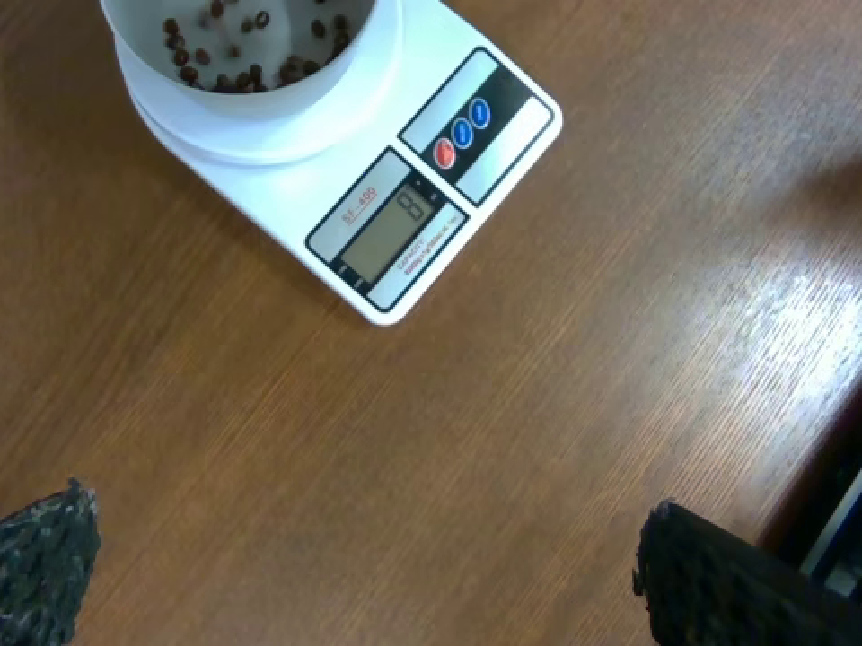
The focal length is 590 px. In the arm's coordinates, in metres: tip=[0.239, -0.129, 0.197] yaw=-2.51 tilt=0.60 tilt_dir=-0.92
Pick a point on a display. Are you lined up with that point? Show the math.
Display: at (395, 225)
Spot straight below the gripper: (380, 446)
Gap right in the image: about 0.007 m
Gap up in the image: about 0.111 m
Image right, in the arm's axes = (cos(yaw), sin(yaw)) = (cos(-2.51), sin(-2.51)) = (-0.807, -0.590)
Image up, in the arm's axes = (-sin(yaw), cos(yaw)) = (0.590, -0.807)
Move = gap right * image right + gap up * image up = 0.007 * (-0.807, -0.590) + 0.111 * (0.590, -0.807) = (0.060, -0.094) m
Target = tip + move = (0.239, -0.129) + (0.060, -0.094) = (0.299, -0.223) m
Distance to move = sqrt(0.060^2 + (-0.094)^2) = 0.112 m
Lined up (within 0.02 m)? 0.112 >= 0.02, so no
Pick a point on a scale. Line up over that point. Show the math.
Scale: at (370, 178)
Spot straight below the gripper: (380, 446)
Gap right in the image: about -0.005 m
Gap up in the image: about 0.135 m
Image right, in the arm's axes = (cos(yaw), sin(yaw)) = (cos(-2.51), sin(-2.51)) = (-0.807, -0.590)
Image up, in the arm's axes = (-sin(yaw), cos(yaw)) = (0.590, -0.807)
Move = gap right * image right + gap up * image up = -0.005 * (-0.807, -0.590) + 0.135 * (0.590, -0.807) = (0.084, -0.106) m
Target = tip + move = (0.239, -0.129) + (0.084, -0.106) = (0.323, -0.235) m
Distance to move = sqrt(0.084^2 + (-0.106)^2) = 0.135 m
Lined up already (within 0.02 m)? 0.135 >= 0.02, so no
